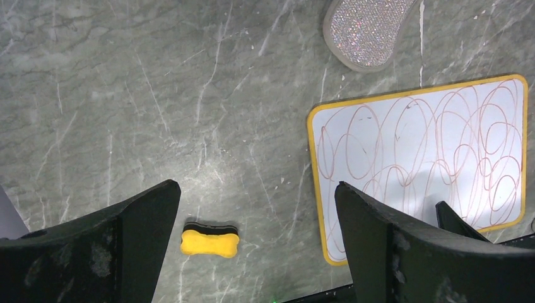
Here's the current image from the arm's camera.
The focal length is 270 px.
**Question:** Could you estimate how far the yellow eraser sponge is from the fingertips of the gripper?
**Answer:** Close to 0.226 m.

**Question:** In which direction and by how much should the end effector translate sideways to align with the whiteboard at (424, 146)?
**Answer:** Close to 0.218 m right.

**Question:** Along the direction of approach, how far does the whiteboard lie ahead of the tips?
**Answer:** About 0.159 m, forward only.

